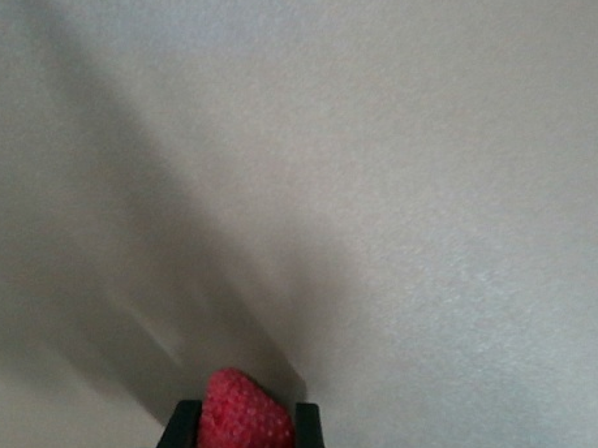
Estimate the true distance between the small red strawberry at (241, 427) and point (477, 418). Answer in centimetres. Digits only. 7.8
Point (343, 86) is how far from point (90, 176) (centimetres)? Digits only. 7.4
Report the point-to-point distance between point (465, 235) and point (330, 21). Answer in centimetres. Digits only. 7.0
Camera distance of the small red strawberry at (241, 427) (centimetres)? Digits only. 13.1
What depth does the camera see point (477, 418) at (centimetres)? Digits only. 15.9
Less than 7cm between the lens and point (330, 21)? No.
